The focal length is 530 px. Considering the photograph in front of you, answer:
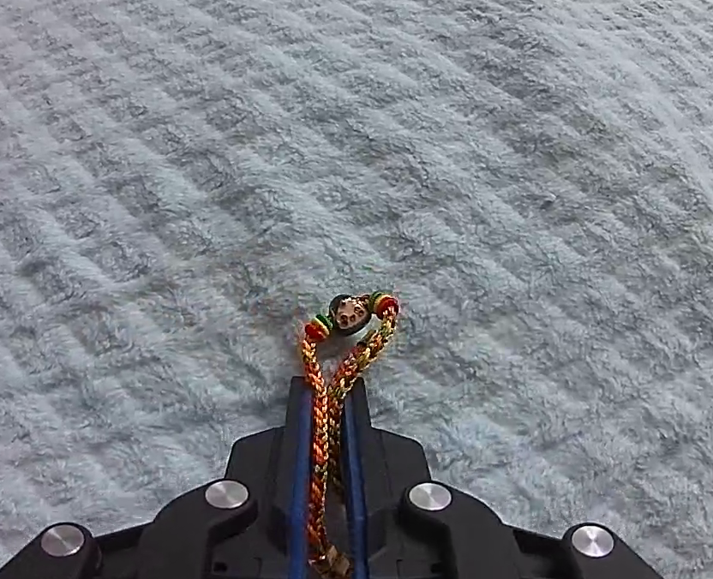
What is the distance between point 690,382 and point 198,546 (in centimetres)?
13.4

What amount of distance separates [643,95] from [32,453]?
0.232 metres

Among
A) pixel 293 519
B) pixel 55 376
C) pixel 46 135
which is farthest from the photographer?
pixel 46 135

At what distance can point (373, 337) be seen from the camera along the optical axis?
0.126 meters

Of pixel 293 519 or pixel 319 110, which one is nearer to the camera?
pixel 293 519

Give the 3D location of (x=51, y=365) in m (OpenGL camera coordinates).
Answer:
(-0.081, -0.021, -0.123)

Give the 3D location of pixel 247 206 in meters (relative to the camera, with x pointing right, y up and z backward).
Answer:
(-0.030, 0.023, -0.144)

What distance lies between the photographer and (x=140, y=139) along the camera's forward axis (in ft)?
0.498

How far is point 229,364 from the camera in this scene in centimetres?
12.7

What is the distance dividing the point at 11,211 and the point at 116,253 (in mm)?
44

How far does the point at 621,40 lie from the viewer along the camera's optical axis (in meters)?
0.183

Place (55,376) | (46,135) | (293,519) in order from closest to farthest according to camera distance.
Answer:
(293,519) < (55,376) < (46,135)

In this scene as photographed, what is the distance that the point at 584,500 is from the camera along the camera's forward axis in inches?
4.58

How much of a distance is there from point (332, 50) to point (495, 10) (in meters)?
0.070

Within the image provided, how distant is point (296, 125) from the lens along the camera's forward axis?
0.510 feet

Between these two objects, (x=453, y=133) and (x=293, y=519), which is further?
(x=453, y=133)

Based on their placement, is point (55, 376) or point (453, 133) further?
point (453, 133)

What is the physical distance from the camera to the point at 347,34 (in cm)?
17.3

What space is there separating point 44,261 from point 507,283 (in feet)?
0.432

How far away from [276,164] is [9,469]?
0.377 feet

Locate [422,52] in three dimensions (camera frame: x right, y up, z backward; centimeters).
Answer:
(2.4, 8.2, -17.0)

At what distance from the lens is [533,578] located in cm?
7.0

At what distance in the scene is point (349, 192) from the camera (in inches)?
5.79
